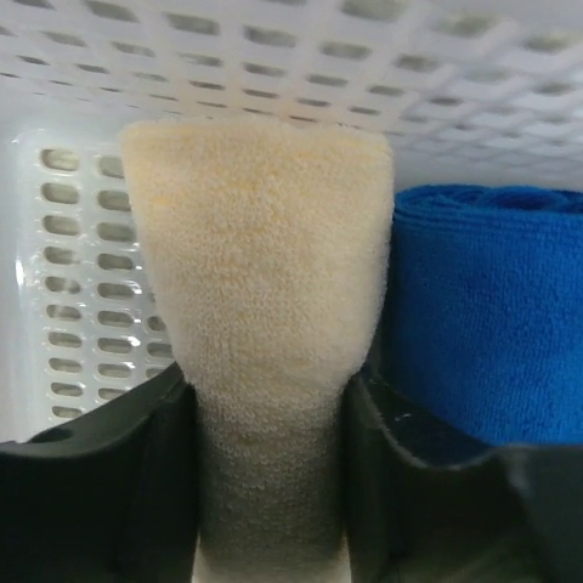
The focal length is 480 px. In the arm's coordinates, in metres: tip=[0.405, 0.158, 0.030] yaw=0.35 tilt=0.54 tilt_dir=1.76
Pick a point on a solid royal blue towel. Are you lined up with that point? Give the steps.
Solid royal blue towel: pixel (533, 327)
Going straight down, the gripper lands at: (277, 351)
Gap right in the picture ~ 0.050 m
Gap up in the picture ~ 0.029 m
Picture right, in the arm's axes = (cos(yaw), sin(yaw)) = (cos(0.35), sin(0.35)) = (0.939, 0.343)
Picture up, in the arm's axes = (-sin(yaw), cos(yaw)) = (-0.343, 0.939)
Move = gap right * picture right + gap up * picture up = 0.050 * (0.939, 0.343) + 0.029 * (-0.343, 0.939) = (0.037, 0.044) m
New position = tip + move = (0.405, 0.158) + (0.037, 0.044) = (0.442, 0.202) m
Length of the move = sqrt(0.037**2 + 0.044**2) = 0.057 m
Lined up (within 0.02 m)? 0.057 >= 0.02, so no
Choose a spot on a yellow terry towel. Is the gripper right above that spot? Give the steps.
Yellow terry towel: pixel (264, 215)
Going straight down, the gripper lands at: (277, 351)
Gap right in the picture ~ -0.005 m
Gap up in the picture ~ 0.052 m
Picture right, in the arm's axes = (cos(yaw), sin(yaw)) = (cos(0.35), sin(0.35)) = (0.939, 0.343)
Picture up, in the arm's axes = (-sin(yaw), cos(yaw)) = (-0.343, 0.939)
Move = gap right * picture right + gap up * picture up = -0.005 * (0.939, 0.343) + 0.052 * (-0.343, 0.939) = (-0.023, 0.047) m
New position = tip + move = (0.405, 0.158) + (-0.023, 0.047) = (0.382, 0.205) m
Length of the move = sqrt((-0.023)**2 + 0.047**2) = 0.052 m
Lined up (within 0.02 m)? 0.052 >= 0.02, so no
